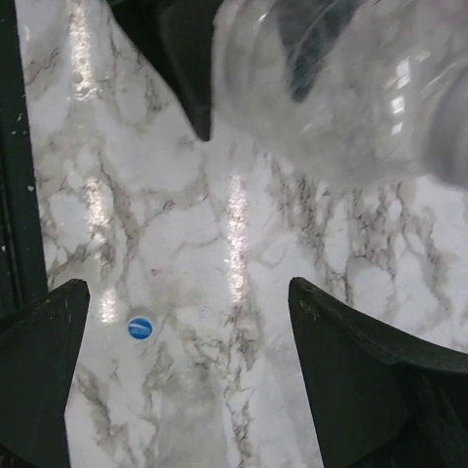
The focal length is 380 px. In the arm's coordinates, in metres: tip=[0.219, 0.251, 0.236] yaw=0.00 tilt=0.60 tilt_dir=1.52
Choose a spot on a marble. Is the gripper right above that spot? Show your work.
Marble: at (187, 233)
Going straight down, the gripper lands at: (186, 193)
Gap right in the picture ≈ 0.001 m
Gap up in the picture ≈ -0.040 m
Picture right, in the arm's axes = (cos(yaw), sin(yaw)) = (cos(0.00), sin(0.00)) = (1.000, 0.000)
Picture up, in the arm's axes = (-sin(yaw), cos(yaw)) = (0.000, 1.000)
Move = gap right · picture right + gap up · picture up = 0.001 · (1.000, 0.000) + (-0.040) · (0.000, 1.000) = (0.001, -0.040) m
Target = tip + move = (0.219, 0.251) + (0.001, -0.040) = (0.220, 0.211) m
Distance to move = √(0.001² + (-0.040)²) = 0.040 m
Lined up (within 0.02 m)? 0.040 ≥ 0.02, so no
